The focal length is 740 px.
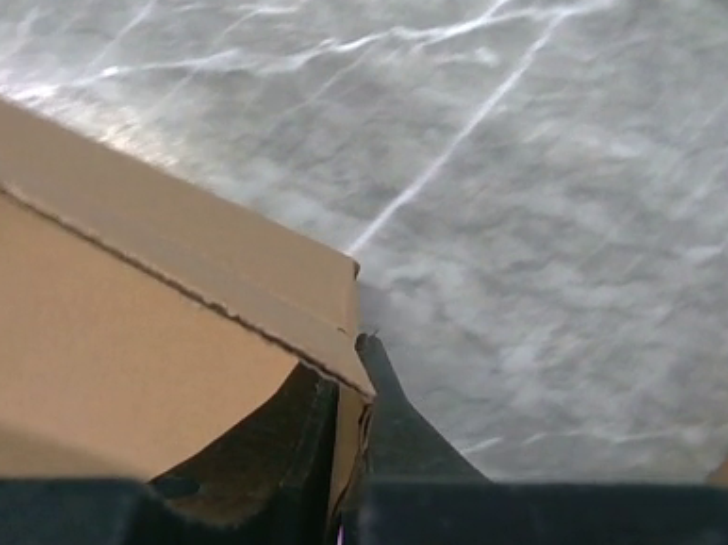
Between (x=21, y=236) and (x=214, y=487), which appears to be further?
(x=21, y=236)

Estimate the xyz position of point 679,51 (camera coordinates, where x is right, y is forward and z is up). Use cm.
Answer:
(11.5, 26.7, 8.1)

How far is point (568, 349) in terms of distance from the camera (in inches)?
10.36

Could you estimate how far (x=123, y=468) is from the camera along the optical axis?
237 mm

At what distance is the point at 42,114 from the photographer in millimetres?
243

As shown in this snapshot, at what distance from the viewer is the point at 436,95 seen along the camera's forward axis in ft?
0.845

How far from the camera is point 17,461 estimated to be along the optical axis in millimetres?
232

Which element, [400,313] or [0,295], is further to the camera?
[400,313]

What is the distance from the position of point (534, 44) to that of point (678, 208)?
0.259 feet

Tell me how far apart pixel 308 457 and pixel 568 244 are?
0.196 m

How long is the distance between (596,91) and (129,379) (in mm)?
188

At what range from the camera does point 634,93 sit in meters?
0.265

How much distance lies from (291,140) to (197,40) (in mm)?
46

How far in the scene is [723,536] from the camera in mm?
32

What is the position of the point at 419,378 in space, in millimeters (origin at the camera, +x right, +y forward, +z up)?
(19, 257, -36)

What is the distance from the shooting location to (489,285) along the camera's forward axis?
0.260 metres

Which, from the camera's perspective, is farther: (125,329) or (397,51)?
(397,51)

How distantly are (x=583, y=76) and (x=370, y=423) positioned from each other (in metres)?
0.204

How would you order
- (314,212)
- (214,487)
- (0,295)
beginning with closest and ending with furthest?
(214,487) → (0,295) → (314,212)

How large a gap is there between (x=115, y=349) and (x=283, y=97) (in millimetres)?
100

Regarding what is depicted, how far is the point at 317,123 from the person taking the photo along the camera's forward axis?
0.831ft

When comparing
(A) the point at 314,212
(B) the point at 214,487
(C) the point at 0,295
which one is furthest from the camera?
(A) the point at 314,212

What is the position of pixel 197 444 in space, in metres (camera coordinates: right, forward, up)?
(-0.053, 0.238, -0.055)
